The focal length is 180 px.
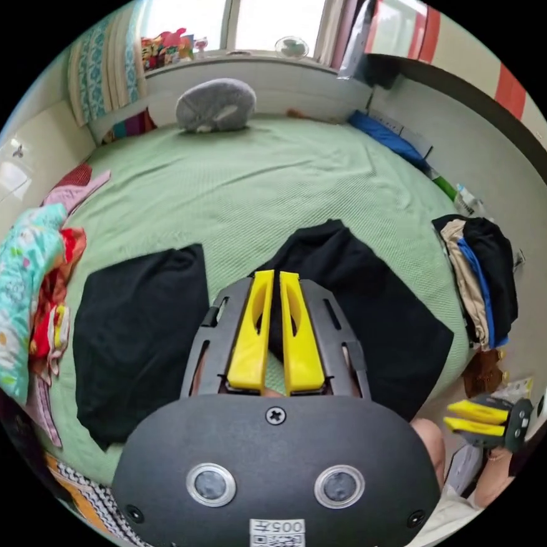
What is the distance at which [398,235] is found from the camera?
0.448m

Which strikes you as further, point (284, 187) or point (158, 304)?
point (284, 187)

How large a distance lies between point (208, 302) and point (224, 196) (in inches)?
12.48

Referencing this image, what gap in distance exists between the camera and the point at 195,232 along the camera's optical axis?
38.9 cm

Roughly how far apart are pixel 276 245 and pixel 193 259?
18.1 cm

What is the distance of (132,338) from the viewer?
0.814ft

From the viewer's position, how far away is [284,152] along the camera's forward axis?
2.226 ft

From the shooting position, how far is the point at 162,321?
0.900ft

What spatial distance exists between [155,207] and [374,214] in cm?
67.0

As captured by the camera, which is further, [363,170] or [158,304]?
[363,170]

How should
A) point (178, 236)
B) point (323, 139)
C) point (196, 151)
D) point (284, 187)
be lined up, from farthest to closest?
point (323, 139), point (196, 151), point (284, 187), point (178, 236)

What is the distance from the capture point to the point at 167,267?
0.325m

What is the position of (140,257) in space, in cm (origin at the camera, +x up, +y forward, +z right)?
(3.9, 32.9, -29.8)

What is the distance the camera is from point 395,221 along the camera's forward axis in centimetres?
47.8

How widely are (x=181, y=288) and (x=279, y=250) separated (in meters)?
0.216

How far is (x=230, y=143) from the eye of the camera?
713mm

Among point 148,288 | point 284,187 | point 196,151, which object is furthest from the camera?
point 196,151

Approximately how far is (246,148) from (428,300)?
89.8 cm

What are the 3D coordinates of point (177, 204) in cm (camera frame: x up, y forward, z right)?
(19.8, 43.9, -27.3)

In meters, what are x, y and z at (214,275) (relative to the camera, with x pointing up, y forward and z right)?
(-0.002, 0.340, -0.118)

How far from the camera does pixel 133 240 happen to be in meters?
0.372

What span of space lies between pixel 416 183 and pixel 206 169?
1041 millimetres

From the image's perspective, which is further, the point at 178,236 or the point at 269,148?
the point at 269,148
